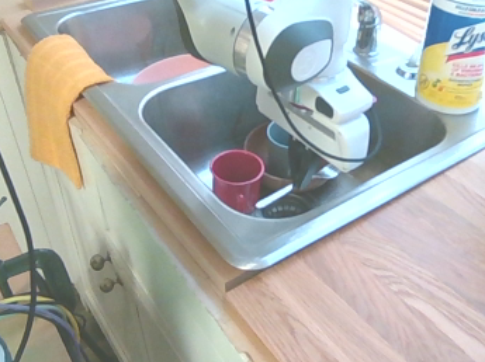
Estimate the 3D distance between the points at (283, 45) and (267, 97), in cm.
22.9
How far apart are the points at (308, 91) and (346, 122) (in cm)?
6.3
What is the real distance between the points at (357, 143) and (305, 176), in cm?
13.9
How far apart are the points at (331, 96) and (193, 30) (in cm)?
19.0
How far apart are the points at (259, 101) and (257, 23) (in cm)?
24.4
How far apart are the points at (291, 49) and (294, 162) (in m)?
0.274
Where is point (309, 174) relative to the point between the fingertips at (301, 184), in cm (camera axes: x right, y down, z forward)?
1.1, -1.7, -2.4
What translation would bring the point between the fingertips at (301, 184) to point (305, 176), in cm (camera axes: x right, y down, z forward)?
0.4, -1.5, -3.0
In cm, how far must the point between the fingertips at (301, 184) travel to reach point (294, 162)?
4.7
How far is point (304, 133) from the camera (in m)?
0.775
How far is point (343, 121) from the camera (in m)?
0.692
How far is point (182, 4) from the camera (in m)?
0.631
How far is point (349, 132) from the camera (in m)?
0.701
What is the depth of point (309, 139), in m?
0.769
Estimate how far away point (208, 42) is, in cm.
64.6
